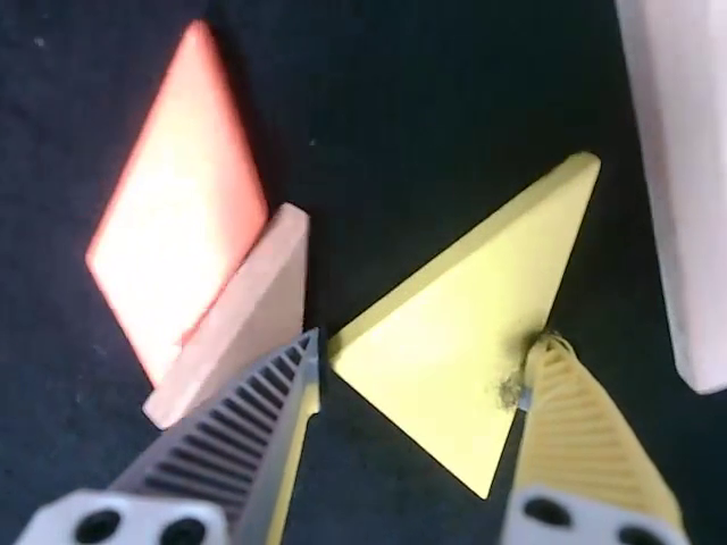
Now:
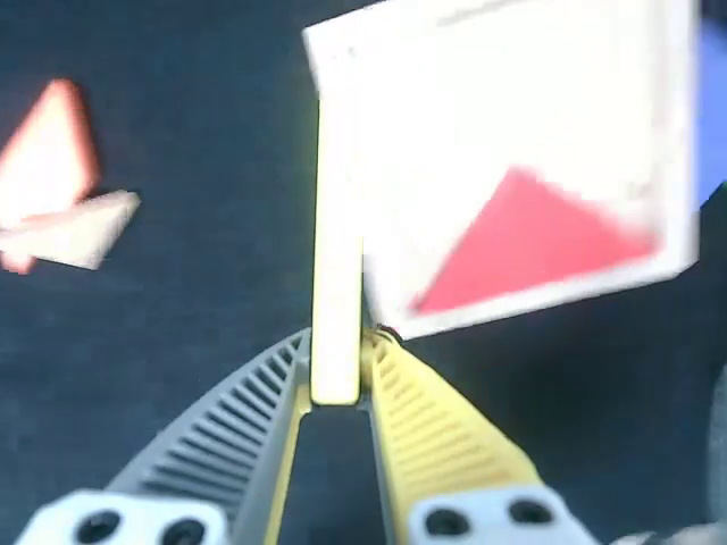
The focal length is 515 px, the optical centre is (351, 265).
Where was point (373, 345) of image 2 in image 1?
moved
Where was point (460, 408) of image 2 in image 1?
on the gripper
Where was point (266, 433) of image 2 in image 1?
on the gripper
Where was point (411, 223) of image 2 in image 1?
out of view
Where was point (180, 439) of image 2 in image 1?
on the gripper
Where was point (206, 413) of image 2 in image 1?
on the gripper
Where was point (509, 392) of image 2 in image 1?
out of view
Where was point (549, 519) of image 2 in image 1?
on the gripper
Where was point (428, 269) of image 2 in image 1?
out of view
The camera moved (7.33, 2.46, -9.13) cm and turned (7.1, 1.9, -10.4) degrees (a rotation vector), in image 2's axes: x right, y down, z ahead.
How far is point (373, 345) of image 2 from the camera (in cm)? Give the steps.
In image 1: it moved, so can't triangulate
Depth by eye ≈ 12.5 cm
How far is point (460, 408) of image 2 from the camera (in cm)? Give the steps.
In image 1: it moves with the camera, so can't triangulate
Depth by eye ≈ 10.1 cm
